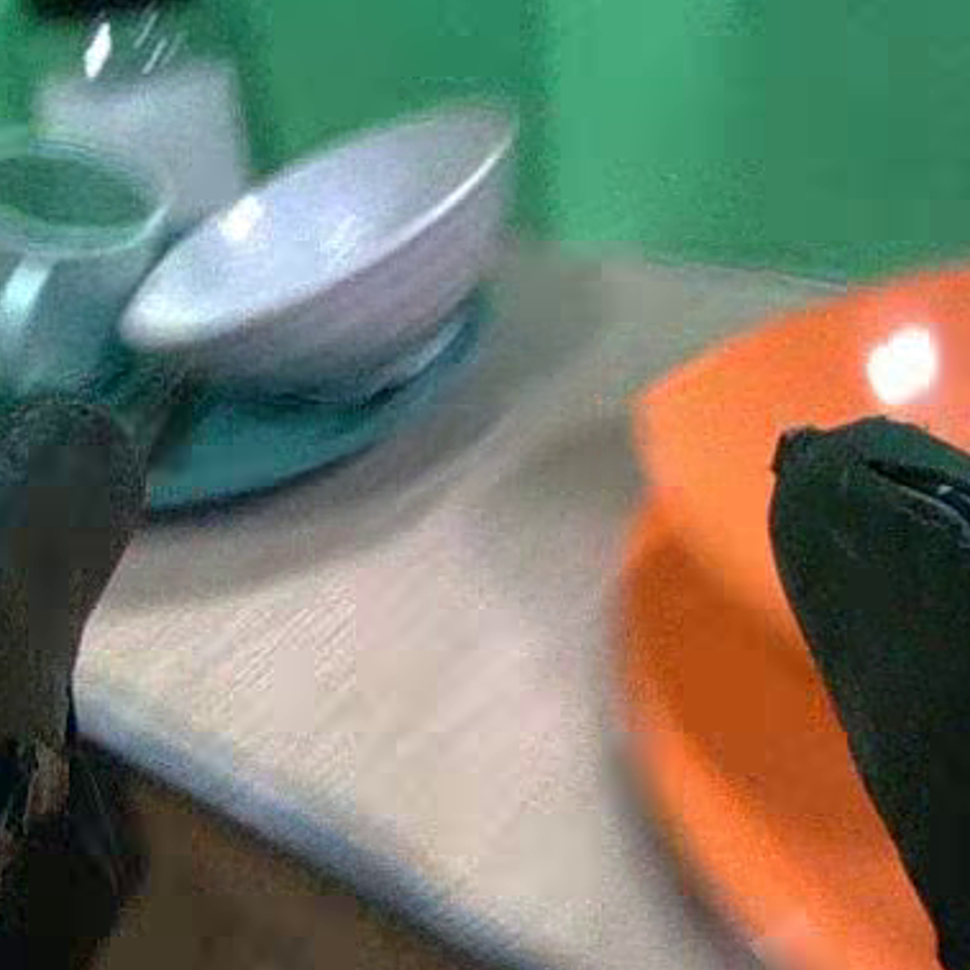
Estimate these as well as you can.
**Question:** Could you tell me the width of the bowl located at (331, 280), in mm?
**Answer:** 125

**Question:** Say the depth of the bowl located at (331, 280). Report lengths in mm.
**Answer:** 311

